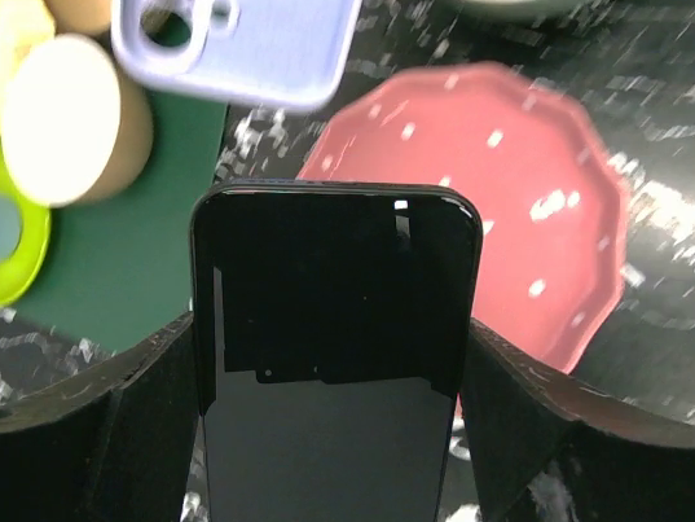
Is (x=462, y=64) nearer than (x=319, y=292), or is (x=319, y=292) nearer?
(x=319, y=292)

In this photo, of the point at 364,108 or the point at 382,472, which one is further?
the point at 364,108

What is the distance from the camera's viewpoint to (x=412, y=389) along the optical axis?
5.28 inches

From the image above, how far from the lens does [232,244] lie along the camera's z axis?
0.388 ft

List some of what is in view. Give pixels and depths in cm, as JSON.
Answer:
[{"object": "black phone", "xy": [334, 338], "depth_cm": 12.8}]

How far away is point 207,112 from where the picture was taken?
372 millimetres

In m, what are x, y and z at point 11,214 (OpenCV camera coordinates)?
(-0.296, -0.041, 0.436)

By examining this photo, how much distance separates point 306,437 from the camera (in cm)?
13.7

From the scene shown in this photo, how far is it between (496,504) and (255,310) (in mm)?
71

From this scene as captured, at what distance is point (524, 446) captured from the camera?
0.096 metres

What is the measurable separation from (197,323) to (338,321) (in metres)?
0.035

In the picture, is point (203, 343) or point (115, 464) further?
point (203, 343)

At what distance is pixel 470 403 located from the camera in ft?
0.441

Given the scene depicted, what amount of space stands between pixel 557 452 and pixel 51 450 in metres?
0.075

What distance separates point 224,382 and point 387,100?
0.729 ft

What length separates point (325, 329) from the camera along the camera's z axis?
0.417ft

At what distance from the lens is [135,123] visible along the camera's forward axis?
345 mm

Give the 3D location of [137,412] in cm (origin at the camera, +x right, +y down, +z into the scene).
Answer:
(-3.8, 2.7, 8.9)
